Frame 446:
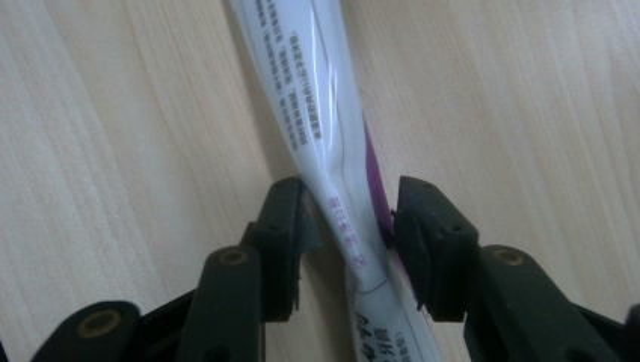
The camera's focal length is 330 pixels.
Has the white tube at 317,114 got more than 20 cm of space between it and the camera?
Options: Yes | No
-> No
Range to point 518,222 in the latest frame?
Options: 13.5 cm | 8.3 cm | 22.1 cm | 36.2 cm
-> 13.5 cm
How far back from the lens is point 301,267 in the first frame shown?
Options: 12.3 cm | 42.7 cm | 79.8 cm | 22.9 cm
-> 12.3 cm
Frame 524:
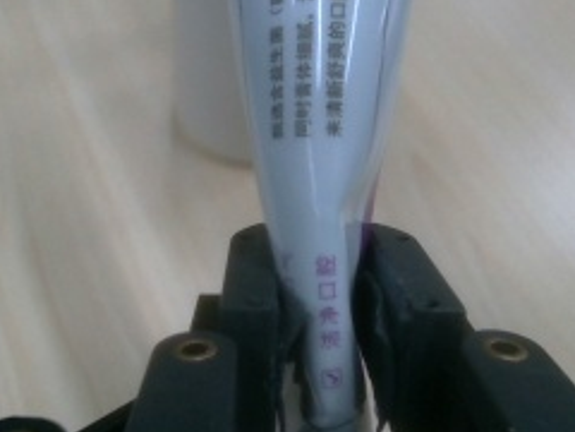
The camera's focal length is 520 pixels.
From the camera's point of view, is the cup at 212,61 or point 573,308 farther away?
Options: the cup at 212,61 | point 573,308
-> point 573,308
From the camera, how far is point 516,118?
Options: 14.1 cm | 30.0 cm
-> 30.0 cm
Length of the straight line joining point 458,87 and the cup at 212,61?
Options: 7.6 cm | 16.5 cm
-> 16.5 cm
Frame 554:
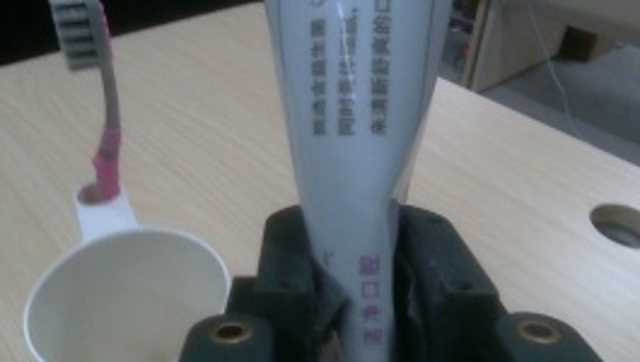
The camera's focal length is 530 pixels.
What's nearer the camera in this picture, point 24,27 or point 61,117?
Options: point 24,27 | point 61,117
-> point 61,117
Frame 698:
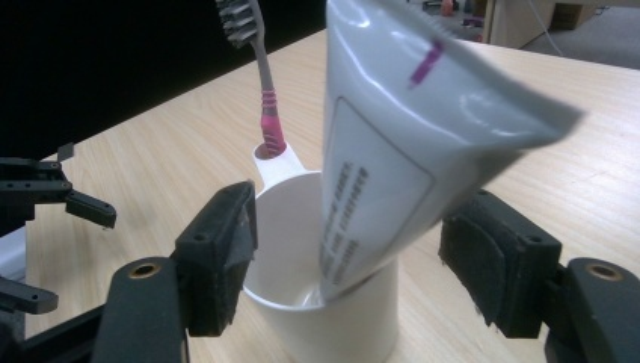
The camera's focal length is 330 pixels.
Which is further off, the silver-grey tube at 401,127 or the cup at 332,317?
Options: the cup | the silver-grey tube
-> the cup
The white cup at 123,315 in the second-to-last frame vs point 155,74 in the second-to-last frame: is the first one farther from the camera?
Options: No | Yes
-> No
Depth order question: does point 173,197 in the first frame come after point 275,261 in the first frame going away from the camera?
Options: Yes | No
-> Yes
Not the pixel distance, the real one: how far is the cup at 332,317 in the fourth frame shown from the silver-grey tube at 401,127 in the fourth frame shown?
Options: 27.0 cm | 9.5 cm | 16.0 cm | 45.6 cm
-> 9.5 cm
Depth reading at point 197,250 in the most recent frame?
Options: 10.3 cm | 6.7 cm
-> 6.7 cm
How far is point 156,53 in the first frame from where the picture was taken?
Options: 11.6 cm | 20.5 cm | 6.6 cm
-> 11.6 cm
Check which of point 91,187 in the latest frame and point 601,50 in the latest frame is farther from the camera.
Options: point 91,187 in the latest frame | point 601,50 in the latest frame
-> point 601,50 in the latest frame
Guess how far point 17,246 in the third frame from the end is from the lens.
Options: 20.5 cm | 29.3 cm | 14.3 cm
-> 20.5 cm
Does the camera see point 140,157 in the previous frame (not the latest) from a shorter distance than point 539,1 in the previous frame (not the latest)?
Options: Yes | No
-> Yes
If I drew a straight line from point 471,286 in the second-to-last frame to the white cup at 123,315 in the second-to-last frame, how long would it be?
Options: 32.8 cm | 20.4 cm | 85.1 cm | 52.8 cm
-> 20.4 cm
